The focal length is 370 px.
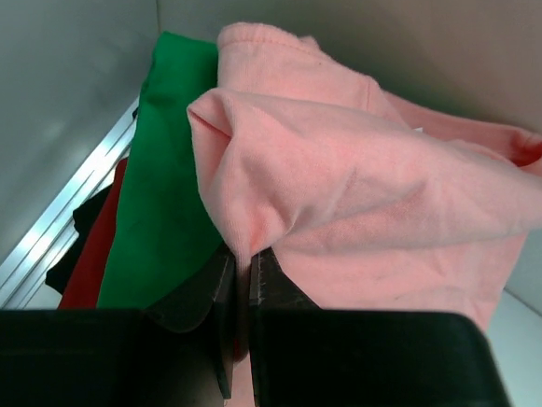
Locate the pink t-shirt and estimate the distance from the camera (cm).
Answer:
(360, 176), 14.3 cm

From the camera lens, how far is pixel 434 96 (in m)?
0.236

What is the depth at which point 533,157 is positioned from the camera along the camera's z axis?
0.708 ft

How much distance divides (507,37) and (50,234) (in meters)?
0.344

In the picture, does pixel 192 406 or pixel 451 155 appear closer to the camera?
pixel 192 406

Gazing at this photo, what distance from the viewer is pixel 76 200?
0.309 metres

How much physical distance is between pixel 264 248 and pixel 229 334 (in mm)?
38

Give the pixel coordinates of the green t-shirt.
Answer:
(166, 167)

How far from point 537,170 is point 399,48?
10.6 cm

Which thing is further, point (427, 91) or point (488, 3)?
point (427, 91)

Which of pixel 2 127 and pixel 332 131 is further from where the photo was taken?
pixel 2 127

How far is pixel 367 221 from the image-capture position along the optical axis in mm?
160

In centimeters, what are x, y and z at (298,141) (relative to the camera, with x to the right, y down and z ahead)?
(1.0, -2.2, 13.1)

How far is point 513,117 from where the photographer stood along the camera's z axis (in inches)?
8.74

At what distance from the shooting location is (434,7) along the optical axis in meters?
0.199

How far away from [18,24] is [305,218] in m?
0.196

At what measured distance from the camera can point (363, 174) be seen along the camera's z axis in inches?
5.64

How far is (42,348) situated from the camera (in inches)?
1.24

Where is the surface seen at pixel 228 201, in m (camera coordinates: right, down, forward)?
(-0.015, -0.001, 0.123)
